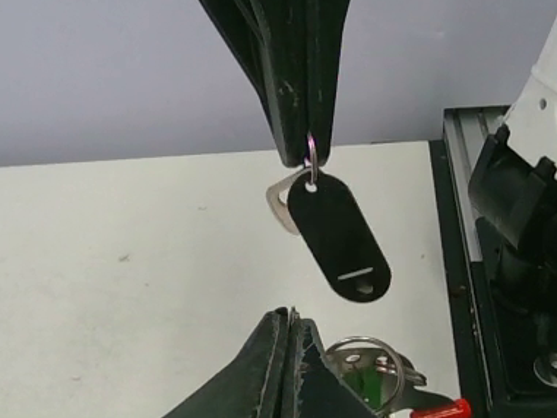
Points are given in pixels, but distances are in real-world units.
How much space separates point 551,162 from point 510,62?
1.132 feet

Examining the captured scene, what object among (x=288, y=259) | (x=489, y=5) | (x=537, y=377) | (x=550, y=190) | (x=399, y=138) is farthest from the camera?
(x=399, y=138)

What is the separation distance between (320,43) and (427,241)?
16.32 inches

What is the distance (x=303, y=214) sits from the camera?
178mm

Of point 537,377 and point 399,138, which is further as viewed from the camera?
point 399,138

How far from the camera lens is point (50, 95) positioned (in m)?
0.76

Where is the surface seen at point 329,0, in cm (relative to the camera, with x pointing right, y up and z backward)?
(1.4, 5.5, -15.6)

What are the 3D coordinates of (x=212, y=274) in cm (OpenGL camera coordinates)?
(-6.3, -6.3, -55.7)

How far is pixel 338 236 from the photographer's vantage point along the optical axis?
0.599 feet

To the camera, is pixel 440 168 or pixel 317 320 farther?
pixel 440 168

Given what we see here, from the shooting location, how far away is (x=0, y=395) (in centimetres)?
48.0

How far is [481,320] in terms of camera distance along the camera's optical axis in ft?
1.50

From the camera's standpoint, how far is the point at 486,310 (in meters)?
0.46

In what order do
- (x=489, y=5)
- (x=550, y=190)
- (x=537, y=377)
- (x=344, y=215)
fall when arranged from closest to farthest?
(x=344, y=215)
(x=550, y=190)
(x=537, y=377)
(x=489, y=5)

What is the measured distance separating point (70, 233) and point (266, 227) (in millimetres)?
220

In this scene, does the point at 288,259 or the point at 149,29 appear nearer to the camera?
the point at 288,259

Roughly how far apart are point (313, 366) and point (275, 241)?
474 millimetres

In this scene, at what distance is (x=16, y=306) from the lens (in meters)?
0.56

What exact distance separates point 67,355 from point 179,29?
38.4 cm

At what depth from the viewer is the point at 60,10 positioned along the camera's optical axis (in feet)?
2.25

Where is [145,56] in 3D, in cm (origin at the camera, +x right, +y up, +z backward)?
(-15.6, 17.9, -70.9)

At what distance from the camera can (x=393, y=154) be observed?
66.7 centimetres

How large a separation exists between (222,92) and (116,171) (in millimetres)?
163
